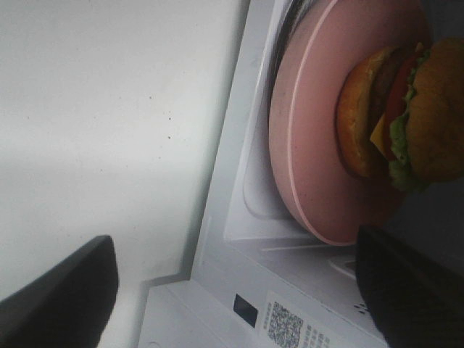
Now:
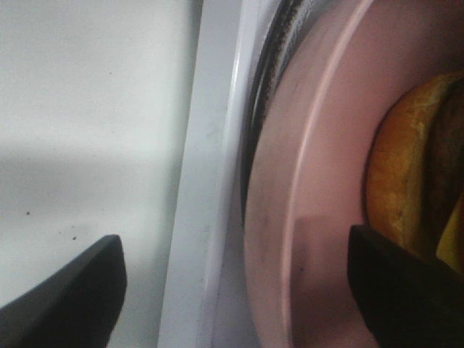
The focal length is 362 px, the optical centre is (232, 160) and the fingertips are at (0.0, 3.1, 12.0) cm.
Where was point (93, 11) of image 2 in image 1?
out of view
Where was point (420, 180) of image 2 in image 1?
[367, 104]
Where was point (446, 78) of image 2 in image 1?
[390, 48]
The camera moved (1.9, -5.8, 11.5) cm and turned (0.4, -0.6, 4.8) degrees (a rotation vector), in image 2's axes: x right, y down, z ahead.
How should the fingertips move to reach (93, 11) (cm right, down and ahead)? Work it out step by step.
Match in image 1: out of view, so can't triangulate
Depth ≈ 13.7 cm
Right of the camera = (x − centre x) × depth ÷ focal length = (93 − 232) × 13.7 ÷ 362 = -5.3 cm
Down from the camera = (y − centre y) × depth ÷ focal length = (11 − 160) × 13.7 ÷ 362 = -5.6 cm
From the fingertips = (right, down, depth) − fingertips = (-5.3, -5.6, 13.7) − (0.0, 3.1, 12.0) = (-5.3, -8.7, 1.7) cm
Between the fingers? no
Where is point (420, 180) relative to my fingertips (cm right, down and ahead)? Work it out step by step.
Match in image 1: (367, 104)
Lens distortion: small
Corrected for the turn = (367, 104) rotated by (-0.4, 0.6, -4.8) degrees = (366, 95)
Disparity in y = 95 − 180 = -85 px
Pixels from centre = 95 − 160 = -65 px
Depth = (focal length × move down − pixels from centre × move ahead) ÷ disparity = (362 × (-5.8) − (-65) × 11.5) ÷ (-85) = (-2099.6 − (-747.5)) ÷ (-85) = -1352.1 ÷ (-85) = 15.9 cm
Right of the camera = (x − centre x) × depth ÷ focal length = (420 − 232) × 15.9 ÷ 362 = 8.3 cm
Down from the camera = (y − centre y) × depth ÷ focal length = (180 − 160) × 15.9 ÷ 362 = 0.9 cm
From the fingertips = (right, down, depth) − fingertips = (8.3, 0.9, 15.9) − (0.0, 3.1, 12.0) = (8.3, -2.2, 3.9) cm
Between the fingers? no
